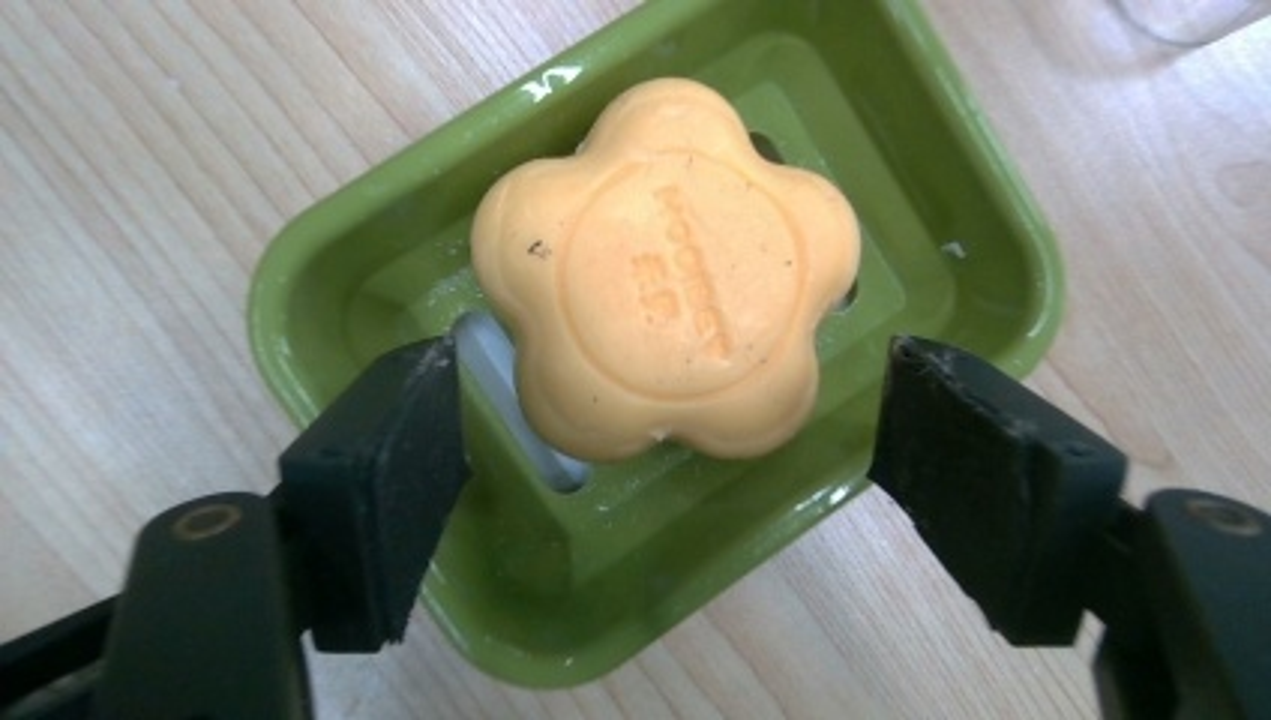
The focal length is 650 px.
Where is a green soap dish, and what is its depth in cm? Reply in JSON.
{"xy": [568, 577], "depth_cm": 13.0}
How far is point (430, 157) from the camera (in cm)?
10.3
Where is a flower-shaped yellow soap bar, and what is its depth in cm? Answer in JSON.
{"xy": [669, 247], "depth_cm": 9.3}
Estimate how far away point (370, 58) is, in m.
0.136
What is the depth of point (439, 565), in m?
0.108
